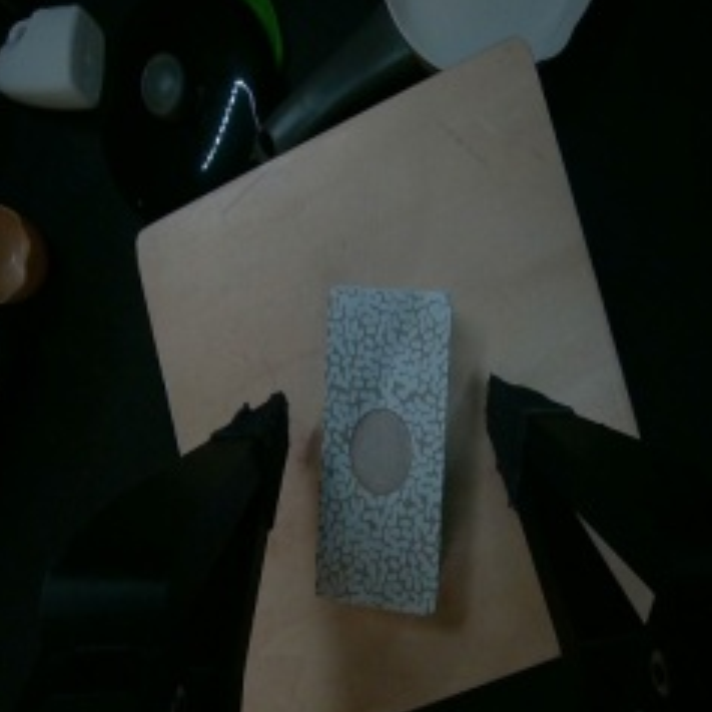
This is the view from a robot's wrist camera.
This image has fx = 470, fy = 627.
Question: Please tell me the depth of the speckled grey block seen at [386, 488] as seen from the camera. Report lengths in cm.
Answer: Around 12.7 cm

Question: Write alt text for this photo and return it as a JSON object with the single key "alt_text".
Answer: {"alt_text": "Dim view from above of two dark gripper jaws on either side of a pale, mottled rectangular box with an oval on its top, resting on a light wooden board, with a shiny black round object and other items in the dark background."}

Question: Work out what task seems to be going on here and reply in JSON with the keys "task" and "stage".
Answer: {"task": "picking up a patterned rectangular box from a wooden board", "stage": "jaws open on either side of the box, not yet gripping it"}

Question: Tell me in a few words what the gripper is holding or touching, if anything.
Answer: Nothing; its jaws are open.

